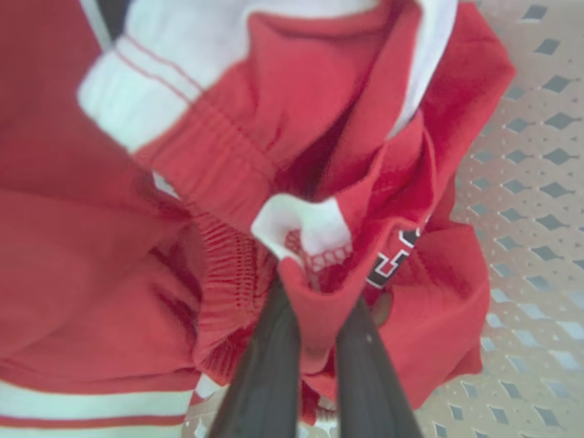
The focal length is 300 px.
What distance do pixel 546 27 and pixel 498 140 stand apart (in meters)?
0.040

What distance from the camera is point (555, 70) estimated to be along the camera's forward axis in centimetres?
9.1

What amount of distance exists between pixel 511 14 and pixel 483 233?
0.267 ft

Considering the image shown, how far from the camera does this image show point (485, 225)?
12.1 centimetres

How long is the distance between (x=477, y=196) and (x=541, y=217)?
1.03 inches

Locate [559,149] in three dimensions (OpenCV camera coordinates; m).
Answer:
(0.094, -0.025, 0.095)

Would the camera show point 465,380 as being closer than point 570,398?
No

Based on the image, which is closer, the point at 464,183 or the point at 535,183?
the point at 535,183

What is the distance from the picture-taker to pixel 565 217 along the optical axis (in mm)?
95

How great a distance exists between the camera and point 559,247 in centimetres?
9.7

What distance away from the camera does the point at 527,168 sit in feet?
0.345

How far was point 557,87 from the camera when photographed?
9.2 cm

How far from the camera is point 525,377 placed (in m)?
0.102

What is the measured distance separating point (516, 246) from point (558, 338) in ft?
0.119

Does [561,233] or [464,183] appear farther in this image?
[464,183]

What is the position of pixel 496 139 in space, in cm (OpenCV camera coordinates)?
(8.2, -3.2, 11.4)

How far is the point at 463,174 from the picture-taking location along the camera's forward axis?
128 millimetres
